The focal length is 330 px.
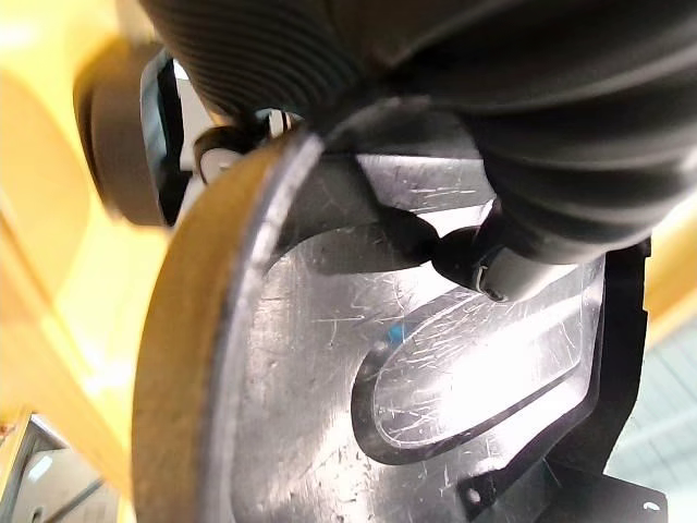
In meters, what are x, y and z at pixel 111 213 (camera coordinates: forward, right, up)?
(0.287, -0.216, 0.052)

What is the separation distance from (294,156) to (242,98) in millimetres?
27

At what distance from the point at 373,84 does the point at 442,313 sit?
0.301ft

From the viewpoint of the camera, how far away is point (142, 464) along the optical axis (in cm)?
6.1

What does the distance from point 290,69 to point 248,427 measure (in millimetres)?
84

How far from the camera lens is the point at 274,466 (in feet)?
0.29

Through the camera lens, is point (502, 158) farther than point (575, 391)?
No

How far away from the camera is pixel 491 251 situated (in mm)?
95

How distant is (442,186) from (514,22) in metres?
0.07

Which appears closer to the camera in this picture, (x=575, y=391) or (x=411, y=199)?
(x=411, y=199)

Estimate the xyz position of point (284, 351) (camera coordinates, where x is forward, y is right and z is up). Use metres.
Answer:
(0.090, -0.020, -0.022)

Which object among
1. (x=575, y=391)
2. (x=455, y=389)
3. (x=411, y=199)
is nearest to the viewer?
(x=411, y=199)

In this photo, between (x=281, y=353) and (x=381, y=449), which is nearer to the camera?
(x=281, y=353)

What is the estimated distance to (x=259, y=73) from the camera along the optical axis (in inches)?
2.67

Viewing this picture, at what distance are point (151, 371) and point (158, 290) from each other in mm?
16

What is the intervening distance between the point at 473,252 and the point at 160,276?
85 millimetres

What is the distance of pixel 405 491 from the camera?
130 mm

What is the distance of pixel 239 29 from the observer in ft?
0.19

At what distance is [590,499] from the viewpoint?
24.5cm

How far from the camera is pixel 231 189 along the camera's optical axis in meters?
0.07

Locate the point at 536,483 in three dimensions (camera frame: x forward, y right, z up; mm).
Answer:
(206, 113, -133)

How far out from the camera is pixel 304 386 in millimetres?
95

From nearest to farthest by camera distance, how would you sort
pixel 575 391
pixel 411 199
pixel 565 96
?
1. pixel 565 96
2. pixel 411 199
3. pixel 575 391
